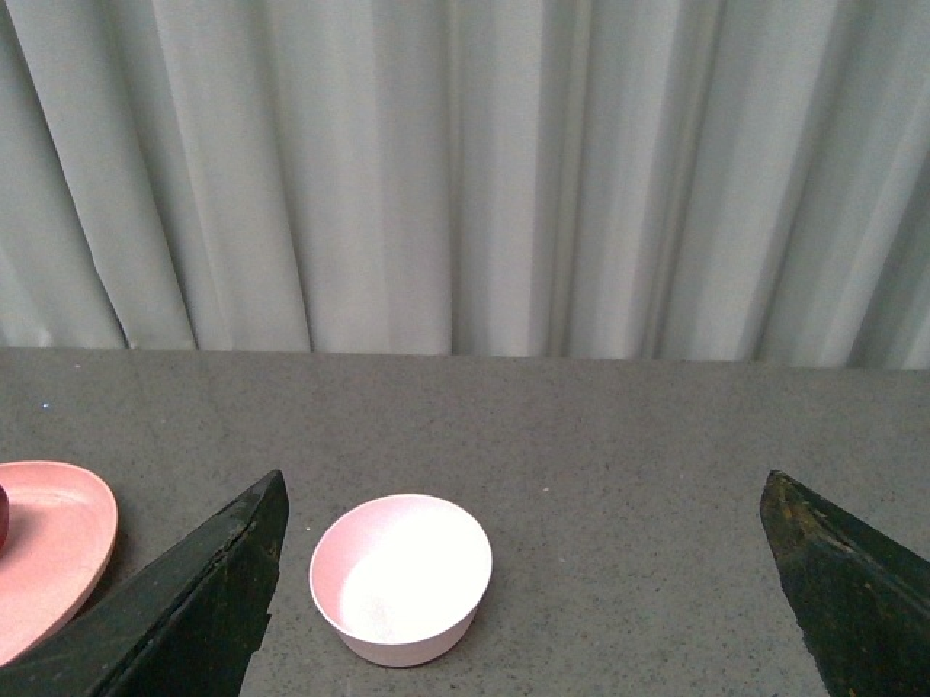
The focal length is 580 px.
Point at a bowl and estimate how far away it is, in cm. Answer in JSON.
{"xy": [401, 565], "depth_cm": 42.3}
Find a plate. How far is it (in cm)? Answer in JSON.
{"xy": [55, 551], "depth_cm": 44.1}
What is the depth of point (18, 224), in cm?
61.4
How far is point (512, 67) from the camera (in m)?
0.549
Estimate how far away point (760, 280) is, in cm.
66.5
